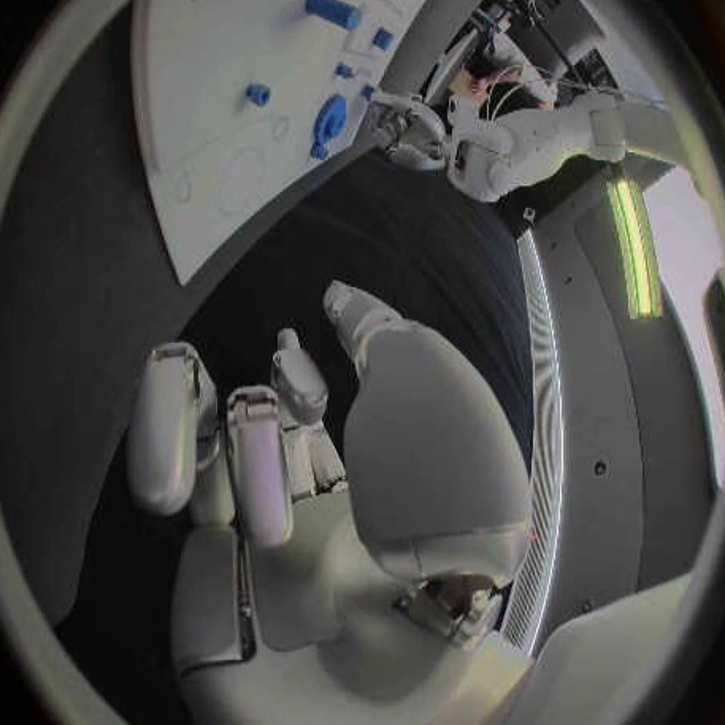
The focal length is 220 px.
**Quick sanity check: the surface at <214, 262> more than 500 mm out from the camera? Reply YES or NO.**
NO

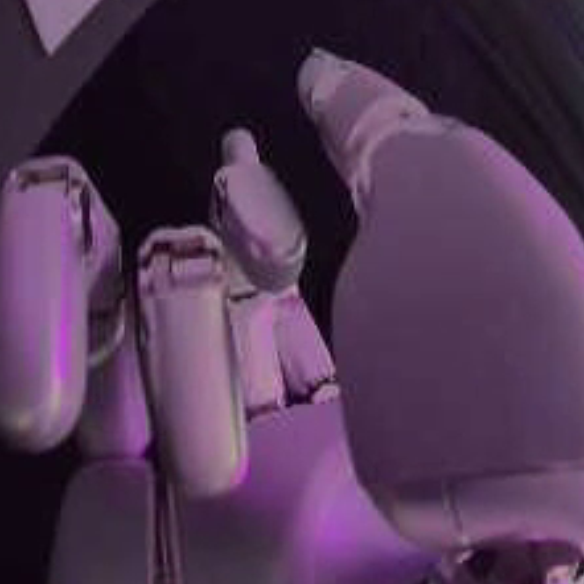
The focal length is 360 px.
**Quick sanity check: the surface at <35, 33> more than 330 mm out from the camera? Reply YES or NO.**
NO

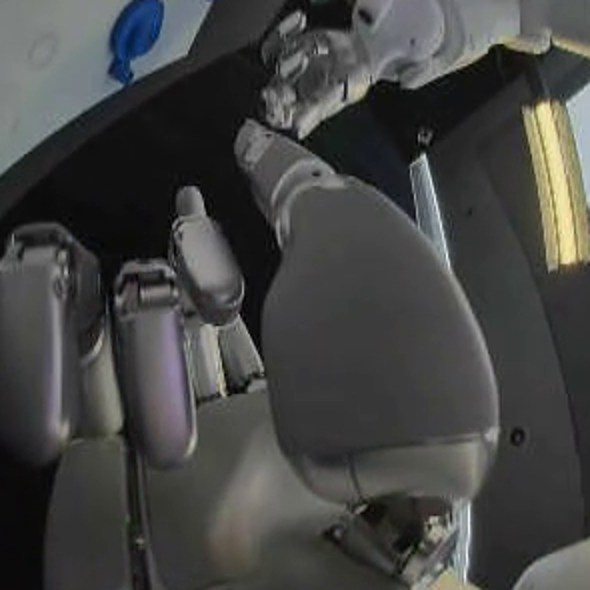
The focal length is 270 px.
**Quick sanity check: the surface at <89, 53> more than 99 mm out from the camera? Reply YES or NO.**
YES

